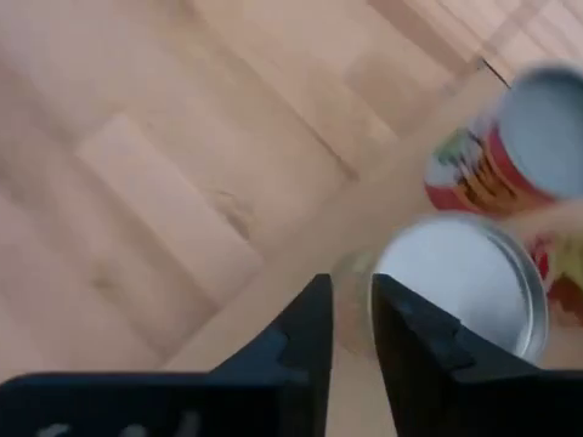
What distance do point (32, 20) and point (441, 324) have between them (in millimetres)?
341

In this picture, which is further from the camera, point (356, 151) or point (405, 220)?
point (356, 151)

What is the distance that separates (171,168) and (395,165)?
150mm

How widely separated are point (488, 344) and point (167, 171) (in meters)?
0.248

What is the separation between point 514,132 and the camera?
0.167 metres

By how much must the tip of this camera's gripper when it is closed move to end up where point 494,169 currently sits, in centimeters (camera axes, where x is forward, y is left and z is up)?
(6.6, -7.5, 4.2)

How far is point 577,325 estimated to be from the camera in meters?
0.208

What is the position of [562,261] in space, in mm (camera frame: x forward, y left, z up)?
(203, -148, -23)

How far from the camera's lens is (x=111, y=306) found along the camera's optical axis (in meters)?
0.256

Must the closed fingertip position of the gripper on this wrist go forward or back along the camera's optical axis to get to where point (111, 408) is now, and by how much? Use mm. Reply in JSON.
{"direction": "back", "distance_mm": 72}

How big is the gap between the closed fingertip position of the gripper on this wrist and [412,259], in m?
0.033

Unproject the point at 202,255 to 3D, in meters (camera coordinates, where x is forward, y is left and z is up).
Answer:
(0.266, 0.058, -0.025)

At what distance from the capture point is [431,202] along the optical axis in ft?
0.787

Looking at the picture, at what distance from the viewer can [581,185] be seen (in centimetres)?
16.3

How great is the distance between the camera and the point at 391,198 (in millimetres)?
241

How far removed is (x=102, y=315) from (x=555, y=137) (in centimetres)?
27.0

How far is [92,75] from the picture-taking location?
0.285m

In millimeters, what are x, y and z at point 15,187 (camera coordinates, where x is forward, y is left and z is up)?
(266, 177, 20)

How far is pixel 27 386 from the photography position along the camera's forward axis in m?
0.036

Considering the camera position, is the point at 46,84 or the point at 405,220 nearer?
the point at 405,220

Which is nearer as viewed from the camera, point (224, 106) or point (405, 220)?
point (405, 220)

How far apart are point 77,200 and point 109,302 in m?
0.070

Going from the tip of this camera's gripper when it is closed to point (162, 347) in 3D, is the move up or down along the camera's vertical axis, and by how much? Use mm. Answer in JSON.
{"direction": "down", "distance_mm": 62}

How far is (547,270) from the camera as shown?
21.4 cm

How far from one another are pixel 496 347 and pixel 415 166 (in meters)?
0.197
